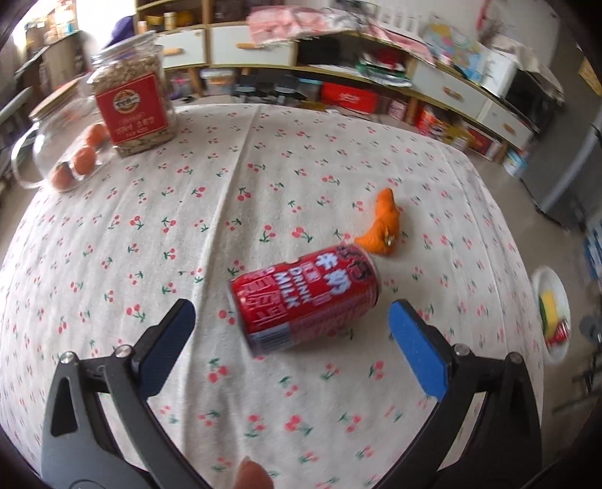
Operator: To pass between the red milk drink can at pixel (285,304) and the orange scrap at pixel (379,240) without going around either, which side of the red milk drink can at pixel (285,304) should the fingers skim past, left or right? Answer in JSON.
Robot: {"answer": "right"}
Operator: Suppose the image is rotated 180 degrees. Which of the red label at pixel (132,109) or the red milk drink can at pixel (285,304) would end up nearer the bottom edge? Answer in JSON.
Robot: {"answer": "the red label"}
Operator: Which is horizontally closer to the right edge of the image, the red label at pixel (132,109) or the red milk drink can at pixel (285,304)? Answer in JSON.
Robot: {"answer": "the red milk drink can"}
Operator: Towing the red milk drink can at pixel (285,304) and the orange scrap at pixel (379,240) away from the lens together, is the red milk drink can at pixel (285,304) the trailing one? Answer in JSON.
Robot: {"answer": "yes"}
